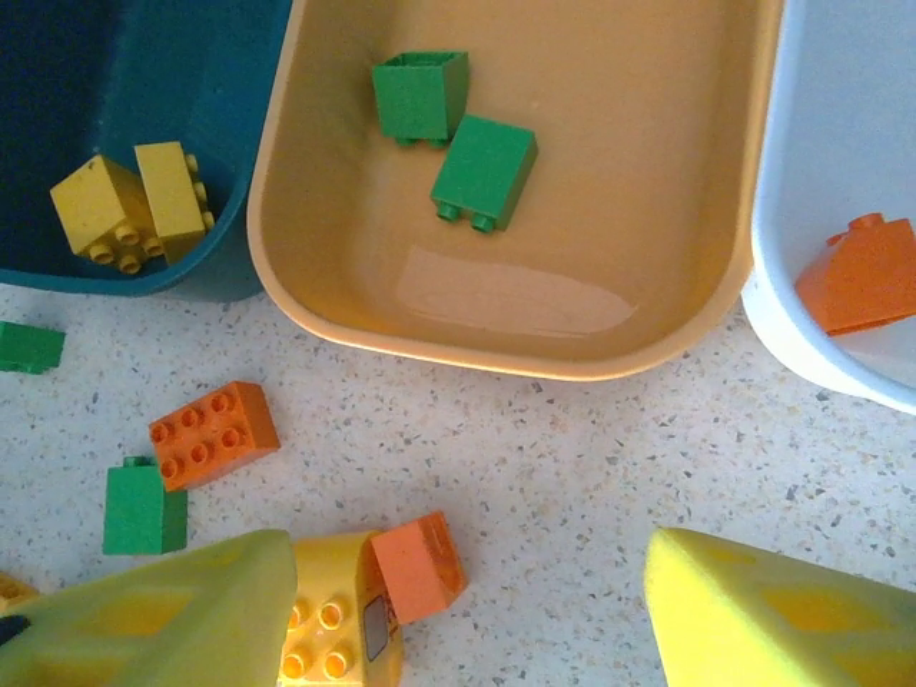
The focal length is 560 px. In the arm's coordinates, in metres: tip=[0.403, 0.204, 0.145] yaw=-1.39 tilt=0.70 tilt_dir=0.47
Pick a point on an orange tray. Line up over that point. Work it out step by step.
Orange tray: at (601, 172)
Going straight down, the gripper lands at: (547, 503)
Gap right in the image ≈ 0.029 m
Gap up in the image ≈ 0.131 m
Image right, in the arm's axes = (cos(yaw), sin(yaw)) = (cos(-1.39), sin(-1.39)) = (0.180, -0.984)
Image up, in the arm's axes = (-sin(yaw), cos(yaw)) = (0.984, 0.180)
Move = gap right × image right + gap up × image up = 0.029 × (0.180, -0.984) + 0.131 × (0.984, 0.180) = (0.134, -0.005) m
Target = tip + move = (0.403, 0.204) + (0.134, -0.005) = (0.537, 0.199) m
Distance to move = √(0.134² + (-0.005)²) = 0.134 m
Lined up before the move (within 0.02 m)? 0.134 ≥ 0.02, so no
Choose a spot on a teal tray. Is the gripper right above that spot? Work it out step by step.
Teal tray: at (72, 57)
Going straight down, the gripper lands at: (547, 503)
Gap right in the image ≈ -0.229 m
Gap up in the image ≈ 0.221 m
Image right, in the arm's axes = (cos(yaw), sin(yaw)) = (cos(-1.39), sin(-1.39)) = (0.180, -0.984)
Image up, in the arm's axes = (-sin(yaw), cos(yaw)) = (0.984, 0.180)
Move = gap right × image right + gap up × image up = -0.229 × (0.180, -0.984) + 0.221 × (0.984, 0.180) = (0.176, 0.265) m
Target = tip + move = (0.403, 0.204) + (0.176, 0.265) = (0.579, 0.469) m
Distance to move = √(0.176² + 0.265²) = 0.318 m
Lined up (within 0.02 m)? 0.318 ≥ 0.02, so no
